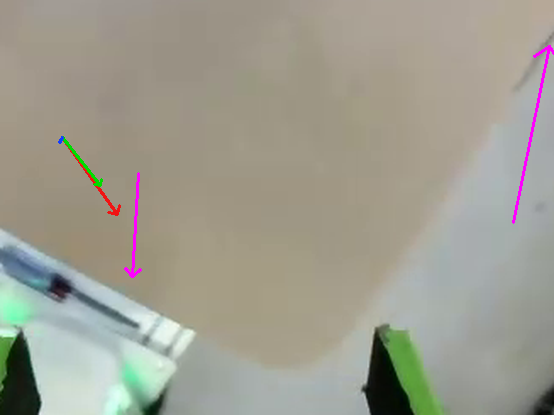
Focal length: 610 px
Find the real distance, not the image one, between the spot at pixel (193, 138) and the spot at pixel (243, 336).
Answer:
approximately 19.0 cm
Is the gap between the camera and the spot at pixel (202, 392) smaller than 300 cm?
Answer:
yes
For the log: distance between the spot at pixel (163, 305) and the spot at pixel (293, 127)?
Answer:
approximately 19.3 cm
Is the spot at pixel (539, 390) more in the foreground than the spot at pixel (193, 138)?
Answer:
no
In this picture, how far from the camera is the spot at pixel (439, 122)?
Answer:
approximately 51.0 cm
